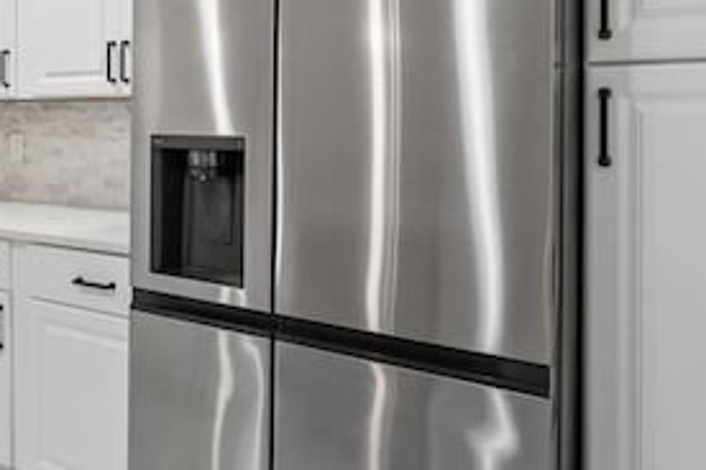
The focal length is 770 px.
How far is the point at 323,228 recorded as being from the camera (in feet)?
5.60

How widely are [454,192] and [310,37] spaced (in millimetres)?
450

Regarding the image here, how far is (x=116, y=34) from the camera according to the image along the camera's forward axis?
2.57 metres

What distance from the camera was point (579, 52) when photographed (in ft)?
5.51

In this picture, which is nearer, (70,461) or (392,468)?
(392,468)

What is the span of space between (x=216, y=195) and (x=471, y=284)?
0.65m

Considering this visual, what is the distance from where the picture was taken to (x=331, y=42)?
1.65m

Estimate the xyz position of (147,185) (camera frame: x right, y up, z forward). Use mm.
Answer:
(-524, 123, 1918)

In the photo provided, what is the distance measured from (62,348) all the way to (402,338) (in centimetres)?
131

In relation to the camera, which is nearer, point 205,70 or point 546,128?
point 546,128

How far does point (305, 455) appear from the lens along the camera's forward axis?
1.79m

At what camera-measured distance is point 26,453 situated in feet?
8.52

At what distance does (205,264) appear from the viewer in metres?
1.93

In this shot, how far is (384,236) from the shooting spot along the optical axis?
1648 millimetres

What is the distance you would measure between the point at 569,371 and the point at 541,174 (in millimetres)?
437

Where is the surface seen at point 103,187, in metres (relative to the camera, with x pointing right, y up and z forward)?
(-1.03, 0.19, 3.08)

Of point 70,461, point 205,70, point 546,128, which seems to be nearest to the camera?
point 546,128

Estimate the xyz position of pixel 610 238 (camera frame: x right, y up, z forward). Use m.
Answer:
(0.49, 0.01, 1.70)

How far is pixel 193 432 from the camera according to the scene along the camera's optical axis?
6.32ft

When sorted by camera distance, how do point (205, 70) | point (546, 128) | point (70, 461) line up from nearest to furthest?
point (546, 128) < point (205, 70) < point (70, 461)

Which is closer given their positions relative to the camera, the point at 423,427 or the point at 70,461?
the point at 423,427

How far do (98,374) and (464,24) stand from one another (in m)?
1.58

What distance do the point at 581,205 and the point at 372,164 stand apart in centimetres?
43
